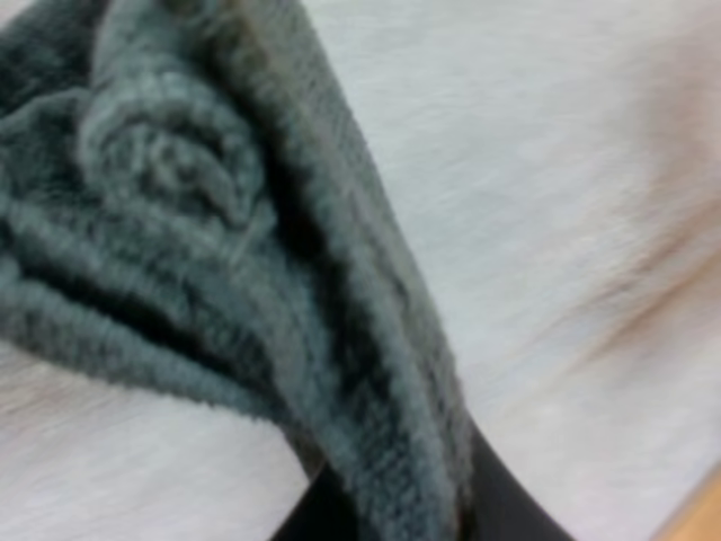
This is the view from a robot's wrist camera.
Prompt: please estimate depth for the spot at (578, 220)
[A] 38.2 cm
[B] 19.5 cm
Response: [A] 38.2 cm

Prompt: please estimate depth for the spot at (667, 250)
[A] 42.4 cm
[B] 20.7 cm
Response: [A] 42.4 cm

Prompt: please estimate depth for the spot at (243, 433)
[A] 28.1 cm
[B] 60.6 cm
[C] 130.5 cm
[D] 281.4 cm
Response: [A] 28.1 cm

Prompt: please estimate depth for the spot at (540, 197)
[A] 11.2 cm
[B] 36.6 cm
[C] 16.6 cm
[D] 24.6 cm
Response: [B] 36.6 cm

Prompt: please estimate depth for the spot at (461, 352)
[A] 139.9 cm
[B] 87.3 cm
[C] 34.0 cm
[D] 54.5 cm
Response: [C] 34.0 cm

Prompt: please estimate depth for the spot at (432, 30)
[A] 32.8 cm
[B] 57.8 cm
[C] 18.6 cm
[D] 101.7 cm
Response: [A] 32.8 cm

